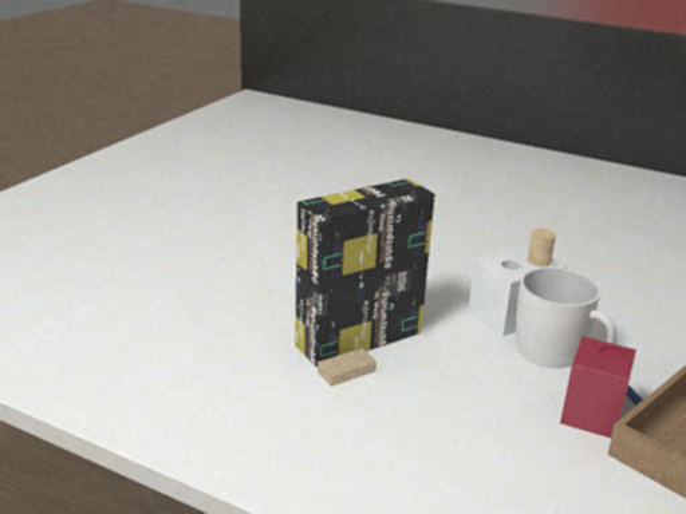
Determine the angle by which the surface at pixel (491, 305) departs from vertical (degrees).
0

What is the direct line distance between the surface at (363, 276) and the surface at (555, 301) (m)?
0.258

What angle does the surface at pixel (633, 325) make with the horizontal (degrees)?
0

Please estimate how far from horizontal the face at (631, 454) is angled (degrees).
90

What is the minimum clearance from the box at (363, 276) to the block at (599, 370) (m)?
0.195

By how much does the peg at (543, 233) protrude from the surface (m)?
0.039

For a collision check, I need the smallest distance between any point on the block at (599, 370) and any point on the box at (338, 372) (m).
0.212

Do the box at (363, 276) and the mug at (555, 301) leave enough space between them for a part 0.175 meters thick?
No

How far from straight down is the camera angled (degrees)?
62

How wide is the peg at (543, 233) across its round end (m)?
0.030

